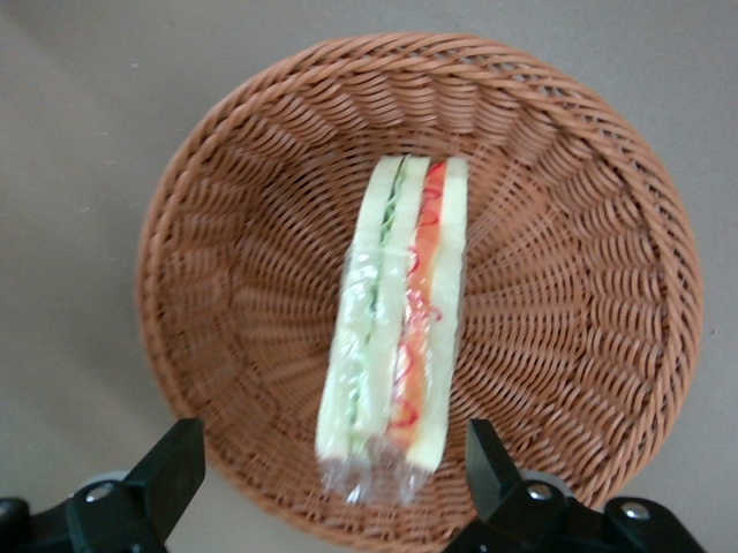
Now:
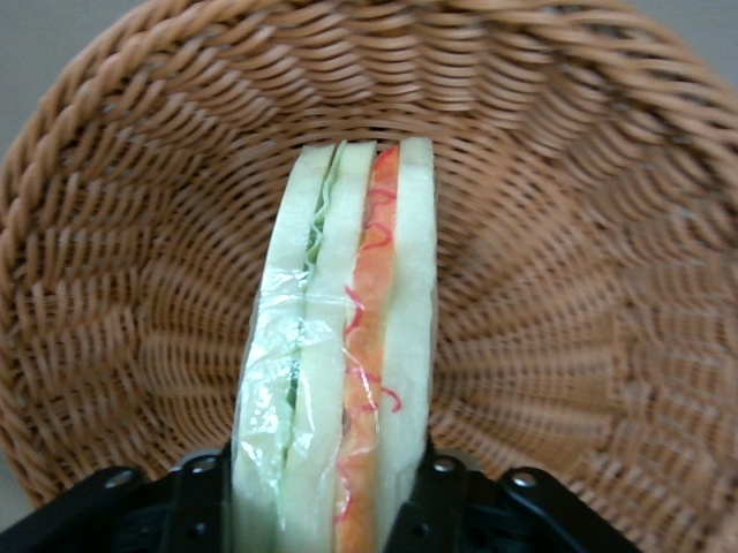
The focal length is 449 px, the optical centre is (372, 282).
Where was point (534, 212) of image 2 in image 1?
[517, 204]
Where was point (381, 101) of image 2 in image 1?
[409, 126]
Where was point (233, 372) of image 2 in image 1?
[301, 318]
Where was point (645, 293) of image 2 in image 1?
[596, 262]
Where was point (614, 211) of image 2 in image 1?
[572, 203]
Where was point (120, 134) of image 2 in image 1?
[236, 151]
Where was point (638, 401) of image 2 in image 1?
[593, 342]
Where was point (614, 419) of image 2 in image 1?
[576, 356]
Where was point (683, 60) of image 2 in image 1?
[601, 109]
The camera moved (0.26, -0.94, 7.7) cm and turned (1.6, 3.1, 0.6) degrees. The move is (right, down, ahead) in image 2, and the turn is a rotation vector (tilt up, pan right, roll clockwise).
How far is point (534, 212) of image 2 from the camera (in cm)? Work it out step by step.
In image 1: (517, 204)
Lens distortion: small
With the camera's turn undone = (517, 204) rotated by (-1.6, -3.1, -0.6) degrees = (489, 217)
Disparity in x = 489 − 534 = -45 px
Pixels from centre = 489 − 372 = 117 px
Depth = (focal length × move right − pixels from centre × move ahead) ÷ disparity = (449 × 0.26 − 117 × 7.7) ÷ (-45) = (116.74 − 900.9) ÷ (-45) = -784.16 ÷ (-45) = 17.4 cm
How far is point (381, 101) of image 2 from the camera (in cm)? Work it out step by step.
In image 1: (409, 126)
Lens distortion: small
With the camera's turn undone = (409, 126) rotated by (-1.6, -3.1, -0.6) degrees = (383, 140)
Disparity in y = 140 − 101 = 39 px
Pixels from centre = 140 − 282 = -142 px
Depth = (focal length × move down − pixels from centre × move ahead) ÷ disparity = (449 × (-0.94) − (-142) × 7.7) ÷ 39 = (-422.06 − (-1093.4)) ÷ 39 = 671.34 ÷ 39 = 17.2 cm
